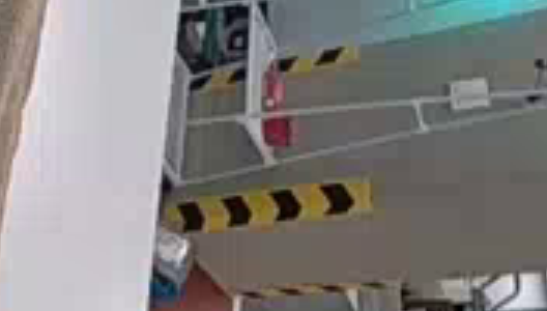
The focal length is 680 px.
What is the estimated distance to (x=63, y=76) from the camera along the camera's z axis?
57.4 centimetres

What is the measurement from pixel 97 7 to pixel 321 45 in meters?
2.215

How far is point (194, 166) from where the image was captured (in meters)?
2.650

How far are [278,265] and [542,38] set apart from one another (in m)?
1.302

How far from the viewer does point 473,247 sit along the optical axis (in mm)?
2672

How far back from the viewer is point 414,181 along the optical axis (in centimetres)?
235.5

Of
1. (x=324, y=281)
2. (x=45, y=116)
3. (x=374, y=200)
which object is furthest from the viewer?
(x=324, y=281)

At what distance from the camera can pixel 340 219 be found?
2495 millimetres

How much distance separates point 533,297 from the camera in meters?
14.350

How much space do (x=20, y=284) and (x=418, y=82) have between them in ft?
7.388

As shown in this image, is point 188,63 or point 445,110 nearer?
point 445,110

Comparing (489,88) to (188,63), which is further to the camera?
(188,63)

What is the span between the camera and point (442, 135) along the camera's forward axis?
241.1 cm

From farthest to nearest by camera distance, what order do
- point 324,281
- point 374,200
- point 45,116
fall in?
point 324,281 > point 374,200 > point 45,116

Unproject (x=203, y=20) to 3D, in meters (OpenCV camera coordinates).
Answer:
(-0.342, -0.638, 3.238)

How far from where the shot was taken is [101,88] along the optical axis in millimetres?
638

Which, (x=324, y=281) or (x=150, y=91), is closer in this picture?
(x=150, y=91)

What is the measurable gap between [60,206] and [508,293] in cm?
1421.7

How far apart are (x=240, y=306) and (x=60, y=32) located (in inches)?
116.63

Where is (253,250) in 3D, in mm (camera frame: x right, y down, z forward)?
(-89, 385, 2730)

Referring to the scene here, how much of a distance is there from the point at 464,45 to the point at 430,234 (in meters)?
0.707

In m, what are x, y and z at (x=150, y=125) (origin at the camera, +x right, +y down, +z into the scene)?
(-0.136, -0.032, 0.732)

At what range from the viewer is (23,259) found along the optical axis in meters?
0.480
